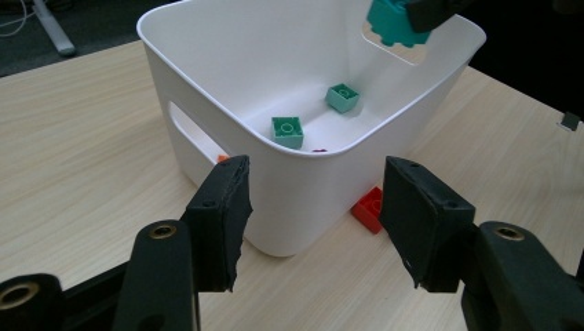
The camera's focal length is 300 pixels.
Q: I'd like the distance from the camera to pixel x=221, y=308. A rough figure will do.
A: Approx. 23 centimeters.
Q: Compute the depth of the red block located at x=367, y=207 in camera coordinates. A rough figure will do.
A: Approx. 29 centimeters.
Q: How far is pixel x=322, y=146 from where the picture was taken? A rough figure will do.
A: Approx. 35 centimeters.
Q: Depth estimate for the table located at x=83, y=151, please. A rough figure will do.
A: Approx. 31 centimeters.
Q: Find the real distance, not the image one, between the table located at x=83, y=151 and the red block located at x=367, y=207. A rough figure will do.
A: Approx. 29 centimeters.
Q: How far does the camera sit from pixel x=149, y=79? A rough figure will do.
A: Approx. 39 centimeters.
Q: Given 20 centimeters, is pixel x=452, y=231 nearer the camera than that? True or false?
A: True.
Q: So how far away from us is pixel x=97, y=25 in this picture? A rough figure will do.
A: Approx. 162 centimeters.
